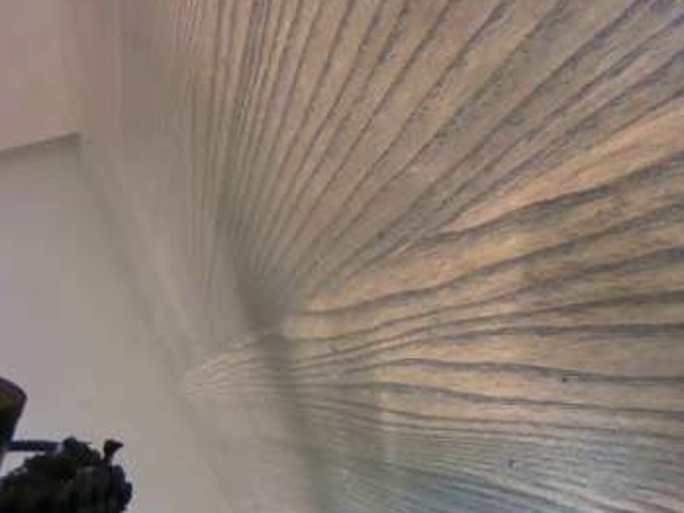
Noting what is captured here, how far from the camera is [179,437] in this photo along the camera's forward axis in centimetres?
99.2

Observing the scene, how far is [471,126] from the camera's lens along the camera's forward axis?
0.132 m

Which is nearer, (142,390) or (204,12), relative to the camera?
(204,12)

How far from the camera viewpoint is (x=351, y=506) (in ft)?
1.127

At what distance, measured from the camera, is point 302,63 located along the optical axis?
195mm

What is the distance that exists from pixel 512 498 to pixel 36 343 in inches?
36.33

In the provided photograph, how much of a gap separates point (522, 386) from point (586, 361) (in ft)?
0.093

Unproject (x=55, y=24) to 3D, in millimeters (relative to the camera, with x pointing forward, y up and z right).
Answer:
(687, 237, -287)

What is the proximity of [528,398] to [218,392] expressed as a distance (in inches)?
20.49

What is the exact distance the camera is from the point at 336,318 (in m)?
0.255

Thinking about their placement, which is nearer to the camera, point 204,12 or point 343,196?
point 343,196

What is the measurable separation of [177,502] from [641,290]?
982 mm

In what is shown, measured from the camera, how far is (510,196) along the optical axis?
12.9 cm

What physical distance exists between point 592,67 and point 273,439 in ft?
1.373

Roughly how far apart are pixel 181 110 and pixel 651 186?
0.299 m

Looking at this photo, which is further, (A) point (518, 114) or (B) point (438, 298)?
(B) point (438, 298)

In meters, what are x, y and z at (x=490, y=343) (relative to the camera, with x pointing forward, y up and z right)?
(0.157, -0.022, 0.038)

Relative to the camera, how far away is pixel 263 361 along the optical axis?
40.1 centimetres

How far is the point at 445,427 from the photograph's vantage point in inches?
7.85

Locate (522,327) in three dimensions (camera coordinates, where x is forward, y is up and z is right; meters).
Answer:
(0.142, -0.016, 0.042)

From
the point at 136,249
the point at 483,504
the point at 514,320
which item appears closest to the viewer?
the point at 514,320

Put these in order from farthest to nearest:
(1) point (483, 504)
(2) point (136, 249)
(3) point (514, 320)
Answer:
(2) point (136, 249)
(1) point (483, 504)
(3) point (514, 320)

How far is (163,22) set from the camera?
0.321 meters
